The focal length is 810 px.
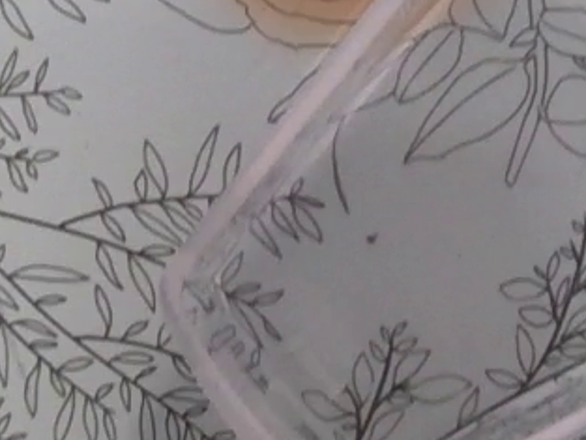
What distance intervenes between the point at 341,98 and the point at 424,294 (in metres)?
0.026

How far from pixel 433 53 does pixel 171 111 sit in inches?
1.30

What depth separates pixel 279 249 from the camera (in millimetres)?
99

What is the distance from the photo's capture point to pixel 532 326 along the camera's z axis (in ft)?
0.312

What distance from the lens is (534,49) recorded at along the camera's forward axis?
3.81 inches

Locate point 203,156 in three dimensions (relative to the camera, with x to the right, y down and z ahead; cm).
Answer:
(-1.1, -0.8, 10.1)

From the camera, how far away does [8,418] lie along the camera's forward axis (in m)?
0.103

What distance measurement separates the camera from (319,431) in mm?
98

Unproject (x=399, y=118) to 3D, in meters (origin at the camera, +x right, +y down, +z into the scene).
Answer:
(0.013, -0.012, 0.098)

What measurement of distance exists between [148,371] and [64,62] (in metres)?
0.040

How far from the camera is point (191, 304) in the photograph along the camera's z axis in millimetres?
100

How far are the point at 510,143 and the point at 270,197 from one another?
1.17 inches

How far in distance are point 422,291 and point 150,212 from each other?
0.035m

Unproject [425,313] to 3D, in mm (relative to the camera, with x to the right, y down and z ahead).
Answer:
(16, 11, 97)

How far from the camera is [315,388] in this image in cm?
9.8

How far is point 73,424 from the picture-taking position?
0.333 feet

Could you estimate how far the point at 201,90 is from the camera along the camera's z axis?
0.333 feet

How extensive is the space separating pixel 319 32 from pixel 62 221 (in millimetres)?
40
